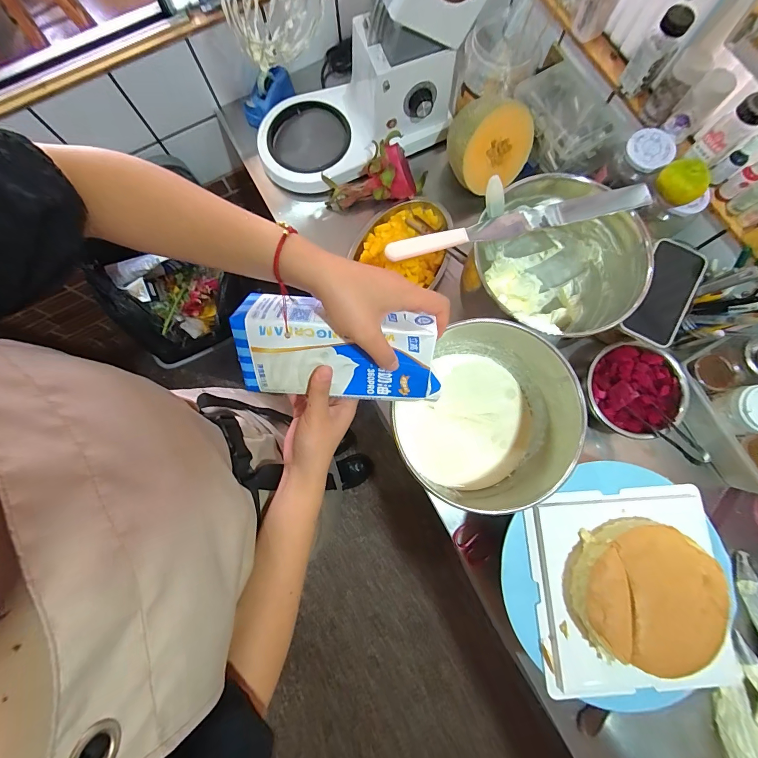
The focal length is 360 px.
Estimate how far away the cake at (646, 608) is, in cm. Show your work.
Edge pixels: (562, 597), (730, 597)
True size ≈ 19.7 cm
Size in pixels = 730 - 562 = 168 px
Depth = focal length * true size / size in pixels = 360 * 19.7 / 168 = 42.2 cm
